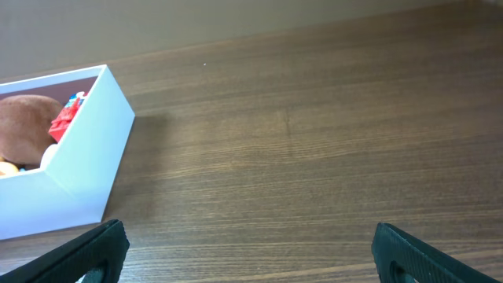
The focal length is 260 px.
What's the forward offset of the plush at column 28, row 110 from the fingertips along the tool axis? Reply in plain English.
Still 22.2 centimeters.
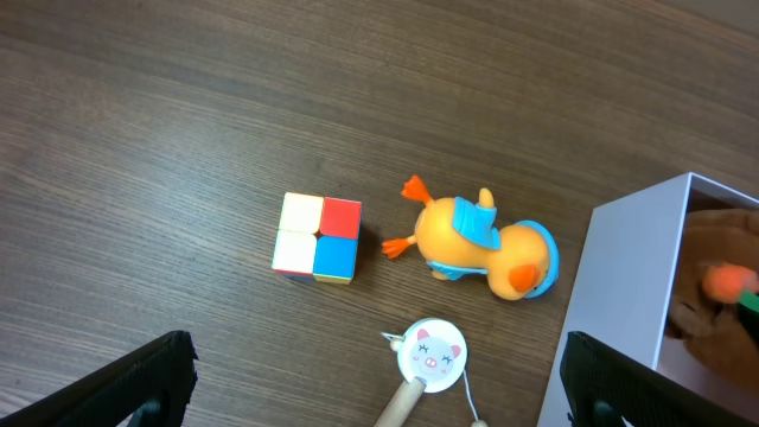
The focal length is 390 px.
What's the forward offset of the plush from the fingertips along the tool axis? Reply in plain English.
Still 10.4 centimeters.
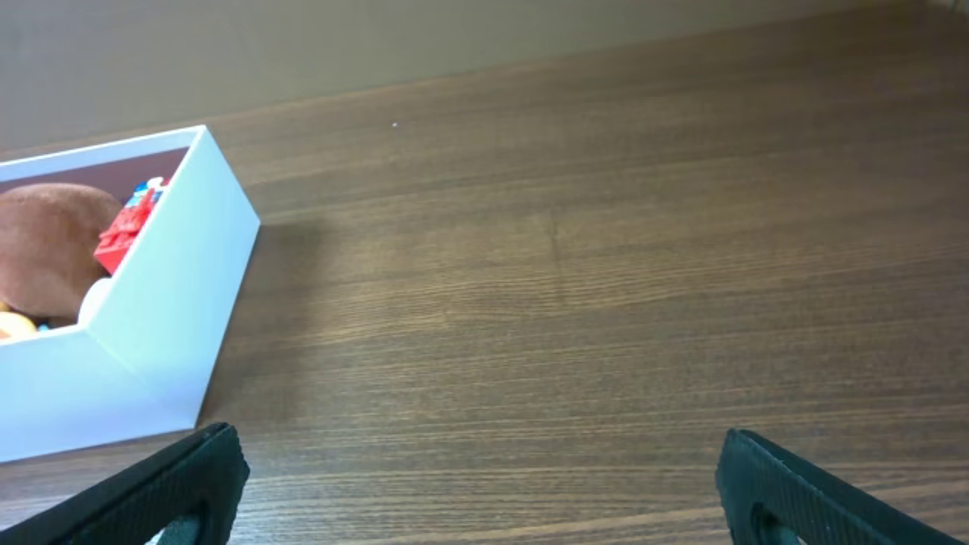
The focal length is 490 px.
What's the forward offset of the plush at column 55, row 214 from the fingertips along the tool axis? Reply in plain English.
Still 22.1 centimeters.
